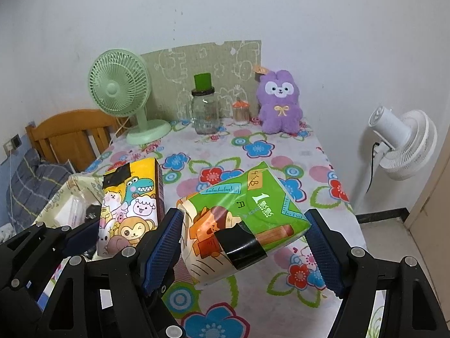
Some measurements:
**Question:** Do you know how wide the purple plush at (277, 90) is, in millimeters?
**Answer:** 120 mm, roughly.

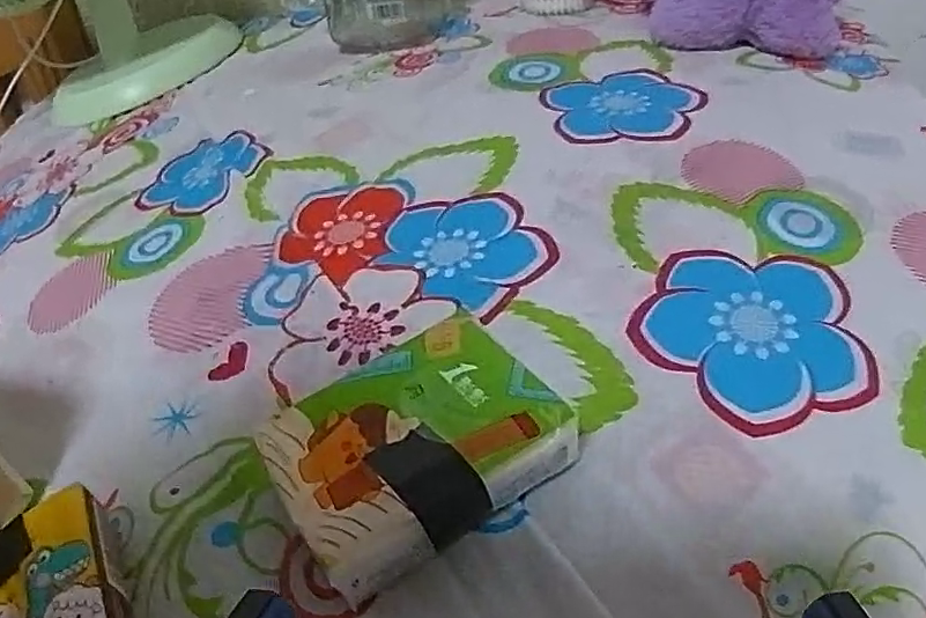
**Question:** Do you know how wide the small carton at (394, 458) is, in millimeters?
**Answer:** 69 mm, roughly.

